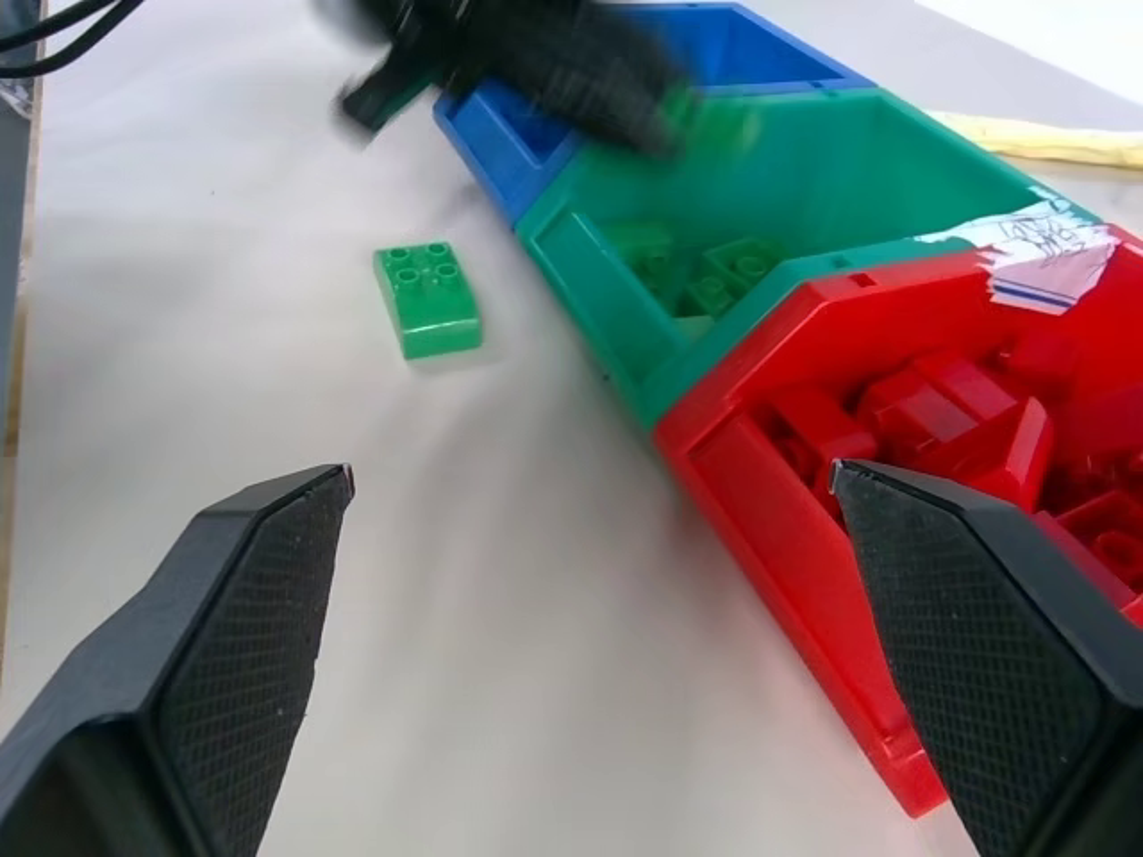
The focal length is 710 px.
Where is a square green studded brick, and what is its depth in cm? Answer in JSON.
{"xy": [422, 281], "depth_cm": 29.0}
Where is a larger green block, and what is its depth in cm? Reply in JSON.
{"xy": [847, 174], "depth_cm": 32.6}
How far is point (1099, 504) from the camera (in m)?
0.210
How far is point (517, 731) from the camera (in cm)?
18.3
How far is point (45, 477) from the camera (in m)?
0.221
